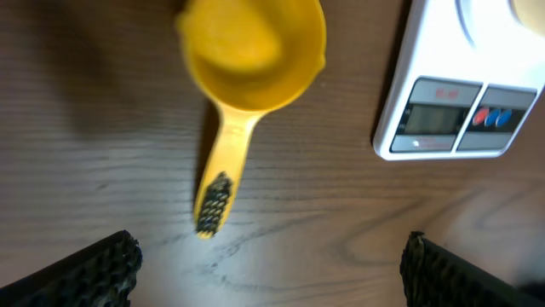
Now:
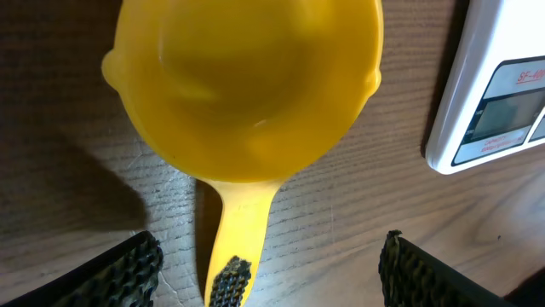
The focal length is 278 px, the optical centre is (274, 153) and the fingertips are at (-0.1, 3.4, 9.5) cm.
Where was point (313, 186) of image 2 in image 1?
[284, 146]
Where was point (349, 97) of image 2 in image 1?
[306, 72]
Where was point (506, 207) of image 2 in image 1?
[450, 215]
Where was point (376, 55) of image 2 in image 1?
[322, 43]
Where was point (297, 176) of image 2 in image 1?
[273, 135]
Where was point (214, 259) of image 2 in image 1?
[207, 170]
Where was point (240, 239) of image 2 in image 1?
[227, 156]
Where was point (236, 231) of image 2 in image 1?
[226, 148]
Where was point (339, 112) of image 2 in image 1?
[300, 76]
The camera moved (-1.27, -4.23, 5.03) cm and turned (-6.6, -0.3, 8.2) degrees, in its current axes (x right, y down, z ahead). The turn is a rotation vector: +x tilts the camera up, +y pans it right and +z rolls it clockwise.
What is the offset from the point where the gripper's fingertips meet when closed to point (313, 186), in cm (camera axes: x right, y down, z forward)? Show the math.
Same point in image 1: (284, 146)
Lens distortion: small
With the camera's turn undone = (284, 146) rotated by (6.6, 0.3, -8.2) degrees = (282, 112)
Parallax in y = 112 - 186 = -74 px
Pixels from centre = 112 - 153 = -41 px
Depth = (focal length × move down - pixels from centre × move ahead) / parallax = (278 × (-4.23) - (-41) × 5.03) / (-74) = (-1175.94 - (-206.23)) / (-74) = -969.71 / (-74) = 13.1 cm
Right of the camera = (x - centre x) × depth / focal length = (313 - 274) × 13.1 / 278 = 1.8 cm
Down from the camera = (y - centre y) × depth / focal length = (186 - 153) × 13.1 / 278 = 1.6 cm
From the fingertips = (right, down, depth) - fingertips = (1.8, 1.6, 13.1) - (-0.1, 3.4, 9.5) = (1.9, -1.8, 3.6) cm
Between the fingers? no
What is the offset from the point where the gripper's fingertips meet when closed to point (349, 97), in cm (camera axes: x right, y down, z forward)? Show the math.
Same point in image 1: (306, 72)
Lens distortion: small
With the camera's turn undone = (306, 72) rotated by (6.6, 0.3, -8.2) degrees = (294, 32)
Parallax in y = 32 - 97 = -65 px
Pixels from centre = 32 - 153 = -121 px
Depth = (focal length × move down - pixels from centre × move ahead) / parallax = (278 × (-4.23) - (-121) × 5.03) / (-65) = (-1175.94 - (-608.63)) / (-65) = -567.31 / (-65) = 8.7 cm
Right of the camera = (x - centre x) × depth / focal length = (349 - 274) × 8.7 / 278 = 2.3 cm
Down from the camera = (y - centre y) × depth / focal length = (97 - 153) × 8.7 / 278 = -1.8 cm
From the fingertips = (right, down, depth) - fingertips = (2.3, -1.8, 8.7) - (-0.1, 3.4, 9.5) = (2.4, -5.2, -0.8) cm
Between the fingers? no
